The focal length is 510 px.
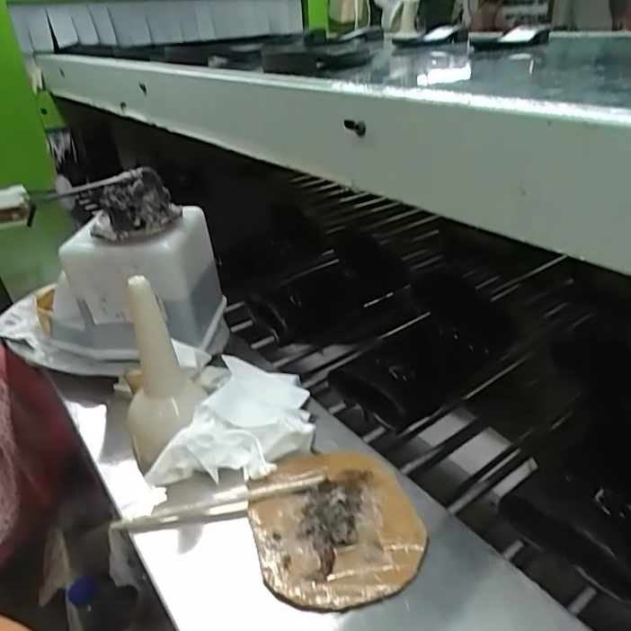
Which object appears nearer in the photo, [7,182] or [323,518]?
[323,518]

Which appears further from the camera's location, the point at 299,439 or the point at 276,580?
the point at 299,439

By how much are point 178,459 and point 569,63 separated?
109.6 centimetres

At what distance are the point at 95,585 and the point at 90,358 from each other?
15.98 inches

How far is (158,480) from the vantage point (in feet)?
1.62

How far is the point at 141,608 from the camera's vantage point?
0.79 meters

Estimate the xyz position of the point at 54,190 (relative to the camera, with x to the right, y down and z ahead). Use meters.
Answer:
(-0.718, -0.345, 1.401)

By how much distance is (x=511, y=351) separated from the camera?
2.453 ft

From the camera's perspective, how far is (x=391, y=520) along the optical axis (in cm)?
45.4

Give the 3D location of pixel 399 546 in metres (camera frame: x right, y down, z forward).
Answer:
(0.071, 0.195, 0.429)

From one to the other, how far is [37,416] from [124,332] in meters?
0.45

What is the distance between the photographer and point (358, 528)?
43.8 cm

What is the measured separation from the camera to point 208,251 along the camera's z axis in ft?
2.30

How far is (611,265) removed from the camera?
0.986ft

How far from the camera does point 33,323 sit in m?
0.76

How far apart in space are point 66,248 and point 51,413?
0.49m

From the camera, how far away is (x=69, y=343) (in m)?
0.70

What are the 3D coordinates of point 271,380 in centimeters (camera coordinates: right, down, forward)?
(-5.3, 7.8, 60.6)

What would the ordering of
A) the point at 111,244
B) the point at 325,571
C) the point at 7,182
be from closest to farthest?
the point at 325,571
the point at 111,244
the point at 7,182

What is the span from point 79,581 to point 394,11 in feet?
7.40

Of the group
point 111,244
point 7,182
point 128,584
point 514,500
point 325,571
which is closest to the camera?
point 325,571

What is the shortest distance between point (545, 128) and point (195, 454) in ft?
1.32

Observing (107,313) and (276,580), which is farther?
(107,313)
